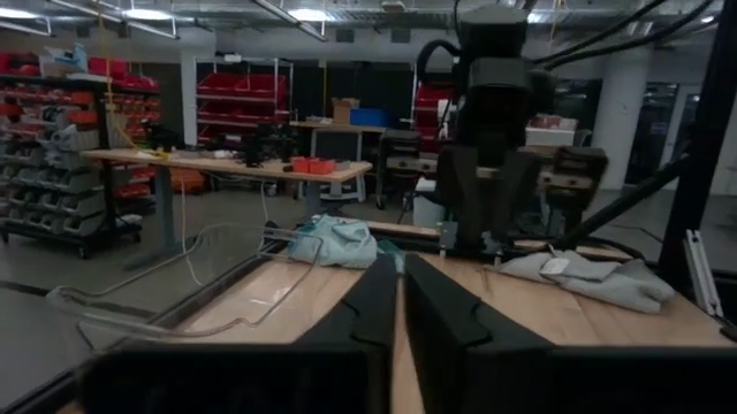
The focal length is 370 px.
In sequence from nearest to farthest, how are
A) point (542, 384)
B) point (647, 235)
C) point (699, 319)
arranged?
point (542, 384) < point (699, 319) < point (647, 235)

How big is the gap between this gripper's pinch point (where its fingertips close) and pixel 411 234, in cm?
74.4

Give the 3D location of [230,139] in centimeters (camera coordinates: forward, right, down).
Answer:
(234.4, -88.4, -45.4)

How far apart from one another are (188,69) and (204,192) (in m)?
1.864

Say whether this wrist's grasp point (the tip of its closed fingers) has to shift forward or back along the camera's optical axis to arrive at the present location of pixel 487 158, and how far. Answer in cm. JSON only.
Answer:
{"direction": "forward", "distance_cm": 20.9}

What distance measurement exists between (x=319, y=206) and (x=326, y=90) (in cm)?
289.8

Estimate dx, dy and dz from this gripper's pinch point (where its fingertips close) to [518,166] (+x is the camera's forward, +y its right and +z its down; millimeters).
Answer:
(183, 106, -55)

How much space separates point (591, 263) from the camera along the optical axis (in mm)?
669

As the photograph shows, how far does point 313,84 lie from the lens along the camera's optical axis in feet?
16.695

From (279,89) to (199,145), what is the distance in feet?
9.139

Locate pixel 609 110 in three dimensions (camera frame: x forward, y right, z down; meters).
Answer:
(4.775, 3.081, -1.304)

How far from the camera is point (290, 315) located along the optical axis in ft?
1.665

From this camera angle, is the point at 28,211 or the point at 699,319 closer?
the point at 699,319

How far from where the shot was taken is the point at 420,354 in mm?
83

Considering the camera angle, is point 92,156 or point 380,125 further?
point 380,125

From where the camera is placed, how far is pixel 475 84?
11.69 inches

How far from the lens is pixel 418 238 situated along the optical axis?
833mm

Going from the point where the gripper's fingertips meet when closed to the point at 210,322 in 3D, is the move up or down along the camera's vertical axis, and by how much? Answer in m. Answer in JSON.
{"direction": "down", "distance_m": 0.123}

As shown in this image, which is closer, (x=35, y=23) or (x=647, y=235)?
(x=647, y=235)

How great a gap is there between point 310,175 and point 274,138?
0.376 m

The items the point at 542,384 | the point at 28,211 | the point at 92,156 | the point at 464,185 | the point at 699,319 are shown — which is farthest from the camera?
the point at 28,211

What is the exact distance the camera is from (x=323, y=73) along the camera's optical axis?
16.566 feet

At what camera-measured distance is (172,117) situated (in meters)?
4.988

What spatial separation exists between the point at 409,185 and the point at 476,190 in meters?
0.076

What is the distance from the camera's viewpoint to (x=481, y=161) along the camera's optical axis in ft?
1.047

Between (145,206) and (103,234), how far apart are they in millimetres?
509

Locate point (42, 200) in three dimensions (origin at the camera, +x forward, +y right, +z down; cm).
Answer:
(287.8, -256.9, -8.7)
